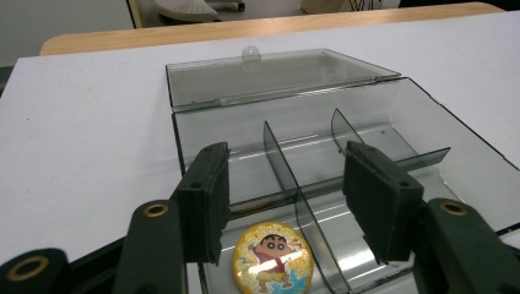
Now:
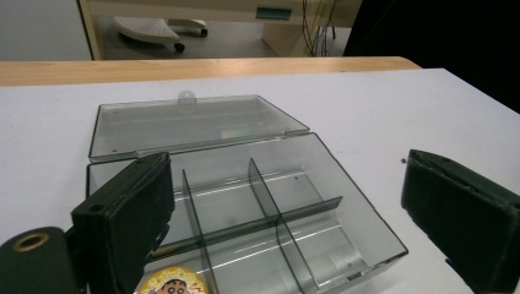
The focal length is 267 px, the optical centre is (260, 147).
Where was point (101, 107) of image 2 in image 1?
[167, 66]
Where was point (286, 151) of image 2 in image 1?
[373, 101]
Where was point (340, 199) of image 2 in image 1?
[447, 150]
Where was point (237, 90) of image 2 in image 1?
[301, 45]
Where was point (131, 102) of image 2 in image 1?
[195, 62]
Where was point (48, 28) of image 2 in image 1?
[97, 13]
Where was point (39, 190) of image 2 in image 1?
[122, 147]
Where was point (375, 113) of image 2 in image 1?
[462, 62]
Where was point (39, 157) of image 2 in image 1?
[117, 116]
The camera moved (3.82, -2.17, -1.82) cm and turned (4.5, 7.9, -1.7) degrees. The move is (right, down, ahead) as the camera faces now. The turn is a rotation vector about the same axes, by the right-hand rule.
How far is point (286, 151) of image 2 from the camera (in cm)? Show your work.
Match in image 1: (373, 101)
Lens distortion: small
Without the rotation = (373, 101) rotated by (-4.5, -7.9, 1.7) degrees = (332, 127)
Parallax in x = 332 − 286 = 46 px
Pixels from centre = 332 − 260 = 72 px
Depth = (focal length × move right − pixels from centre × move ahead) ÷ parallax = (267 × 3.82 − 72 × (-1.82)) ÷ 46 = (1019.94 − (-131.04)) ÷ 46 = 1150.98 ÷ 46 = 25.0 cm
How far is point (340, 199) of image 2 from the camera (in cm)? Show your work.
Match in image 1: (447, 150)
Lens distortion: small
Without the rotation = (447, 150) rotated by (-4.5, -7.9, 1.7) degrees = (397, 175)
Parallax in x = 397 − 340 = 57 px
Pixels from centre = 397 − 260 = 137 px
Depth = (focal length × move right − pixels from centre × move ahead) ÷ parallax = (267 × 3.82 − 137 × (-1.82)) ÷ 57 = (1019.94 − (-249.34)) ÷ 57 = 1269.28 ÷ 57 = 22.3 cm
